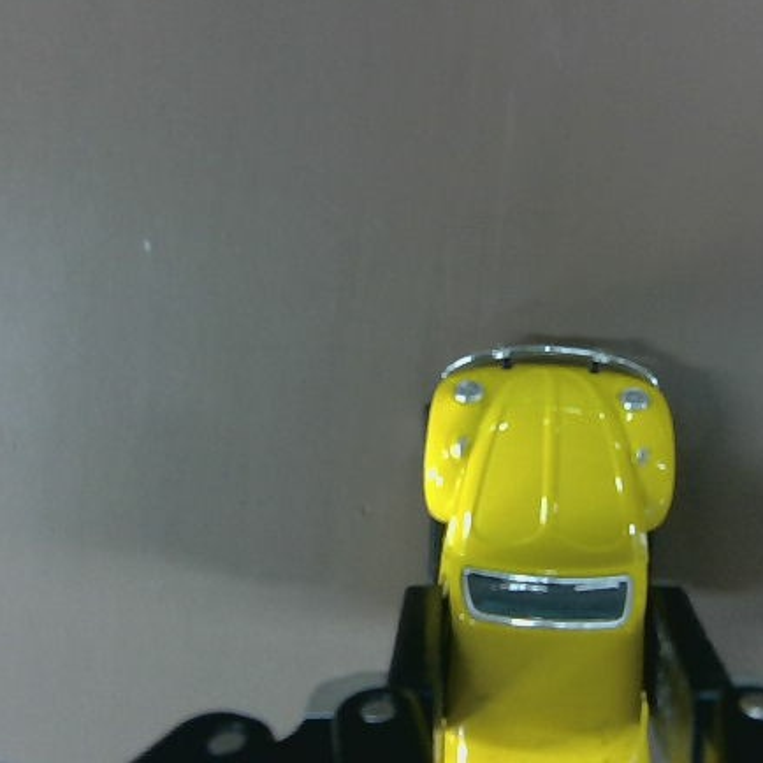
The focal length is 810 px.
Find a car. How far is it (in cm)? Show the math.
Pixel: (551, 438)
Opposite edges: (442, 553), (647, 553)
Size in the image = 647 − 442 = 205 px
Physical size ≈ 3.6 cm
Distance = focal length × physical size ÷ size in the image = 810 × 3.6 ÷ 205 = 14.2 cm
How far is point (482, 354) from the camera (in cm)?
16.7
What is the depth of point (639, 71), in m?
0.164
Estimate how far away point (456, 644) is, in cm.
13.9
